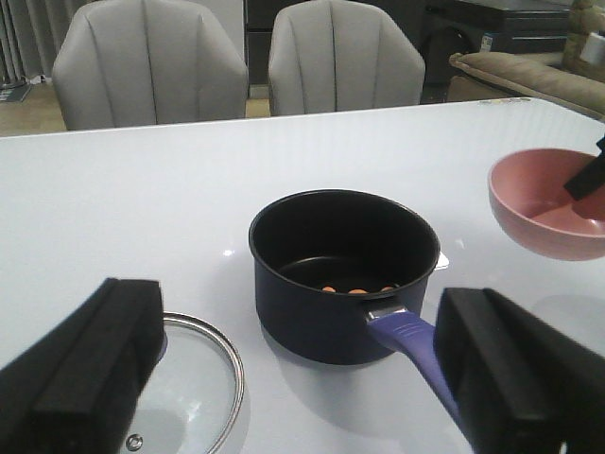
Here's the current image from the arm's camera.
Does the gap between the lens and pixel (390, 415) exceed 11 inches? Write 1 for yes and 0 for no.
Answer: 1
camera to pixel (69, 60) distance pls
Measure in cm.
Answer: 111.1 centimeters
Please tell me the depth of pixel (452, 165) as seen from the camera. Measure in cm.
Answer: 77.0 centimeters
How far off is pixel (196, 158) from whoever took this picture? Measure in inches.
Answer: 29.7 inches
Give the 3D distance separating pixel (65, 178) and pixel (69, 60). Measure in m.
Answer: 0.571 meters
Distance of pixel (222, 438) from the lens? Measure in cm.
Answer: 33.2 centimeters
